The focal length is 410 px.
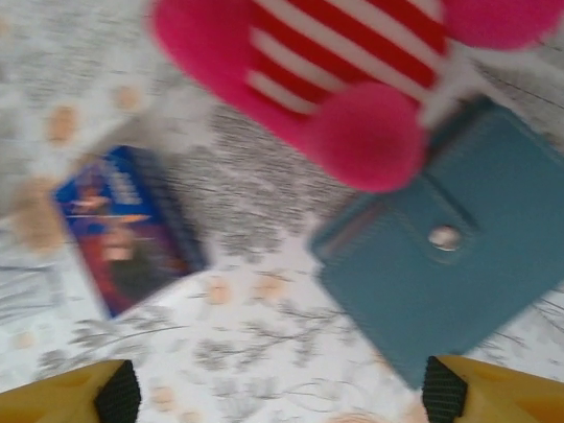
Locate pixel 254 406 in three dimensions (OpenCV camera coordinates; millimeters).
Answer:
(-14, 101, 208)

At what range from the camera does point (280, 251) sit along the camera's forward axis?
20.4 centimetres

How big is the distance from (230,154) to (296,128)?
6.3cm

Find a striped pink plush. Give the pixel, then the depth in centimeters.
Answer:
[357,44], 13.6 centimeters

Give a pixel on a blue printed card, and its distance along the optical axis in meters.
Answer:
(127, 227), 0.193 meters

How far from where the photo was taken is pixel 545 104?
0.175m

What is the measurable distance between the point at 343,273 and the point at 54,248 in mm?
173

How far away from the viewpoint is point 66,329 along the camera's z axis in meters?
0.237

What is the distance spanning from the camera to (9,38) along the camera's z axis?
24.6 centimetres

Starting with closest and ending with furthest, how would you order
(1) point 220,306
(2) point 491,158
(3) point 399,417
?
1. (2) point 491,158
2. (3) point 399,417
3. (1) point 220,306

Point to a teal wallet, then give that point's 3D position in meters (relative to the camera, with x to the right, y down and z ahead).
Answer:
(468, 258), at (0.075, 0.019, 0.163)

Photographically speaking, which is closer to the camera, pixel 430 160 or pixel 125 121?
pixel 430 160

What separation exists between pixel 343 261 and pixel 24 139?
20.5 cm

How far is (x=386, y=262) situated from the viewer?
17.2cm

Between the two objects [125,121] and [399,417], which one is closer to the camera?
[399,417]

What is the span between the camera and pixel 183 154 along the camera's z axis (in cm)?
21.7

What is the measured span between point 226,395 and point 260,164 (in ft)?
0.400

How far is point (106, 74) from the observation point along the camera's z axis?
0.229m

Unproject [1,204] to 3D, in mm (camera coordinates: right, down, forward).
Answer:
(-174, -5, 249)

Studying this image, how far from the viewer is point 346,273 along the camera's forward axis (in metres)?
0.177
